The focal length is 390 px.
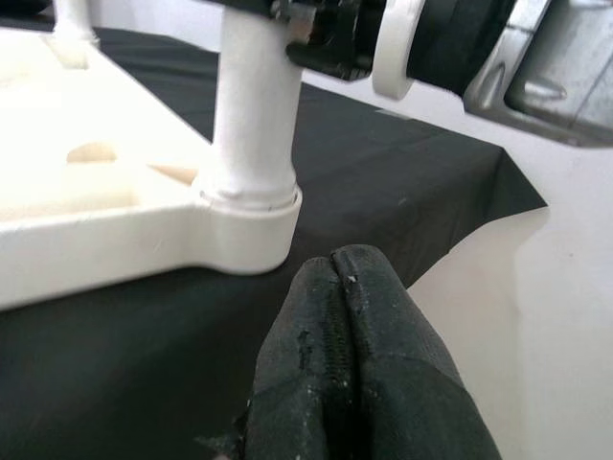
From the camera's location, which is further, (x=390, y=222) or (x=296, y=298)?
(x=390, y=222)

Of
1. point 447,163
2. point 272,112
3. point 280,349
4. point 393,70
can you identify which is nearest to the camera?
point 280,349

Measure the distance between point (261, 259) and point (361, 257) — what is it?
0.453 feet

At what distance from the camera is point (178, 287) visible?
0.651 ft

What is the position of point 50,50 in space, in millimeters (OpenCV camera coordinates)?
(-319, -218, 477)

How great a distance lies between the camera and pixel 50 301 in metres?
0.174

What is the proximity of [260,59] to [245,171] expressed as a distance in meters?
0.053

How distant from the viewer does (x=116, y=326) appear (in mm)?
169

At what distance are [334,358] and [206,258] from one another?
0.539 ft

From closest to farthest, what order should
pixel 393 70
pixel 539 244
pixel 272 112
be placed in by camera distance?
1. pixel 393 70
2. pixel 272 112
3. pixel 539 244

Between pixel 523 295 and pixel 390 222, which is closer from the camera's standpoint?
pixel 390 222

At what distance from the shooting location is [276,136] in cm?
19.1

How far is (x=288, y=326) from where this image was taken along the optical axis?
6.7 centimetres

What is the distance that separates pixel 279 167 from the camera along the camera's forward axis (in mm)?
202

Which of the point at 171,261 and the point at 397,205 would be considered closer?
the point at 171,261

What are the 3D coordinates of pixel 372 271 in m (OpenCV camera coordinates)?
(0.012, 0.009, 0.077)

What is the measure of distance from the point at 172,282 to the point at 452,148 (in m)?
0.432

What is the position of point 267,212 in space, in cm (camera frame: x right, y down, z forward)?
(-2.2, -0.8, 20.4)

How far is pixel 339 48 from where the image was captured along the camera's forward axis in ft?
0.507

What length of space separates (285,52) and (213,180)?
7.2 cm

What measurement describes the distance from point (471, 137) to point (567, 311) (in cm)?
30.1

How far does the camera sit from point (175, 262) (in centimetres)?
20.5

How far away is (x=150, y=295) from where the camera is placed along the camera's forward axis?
0.190 meters
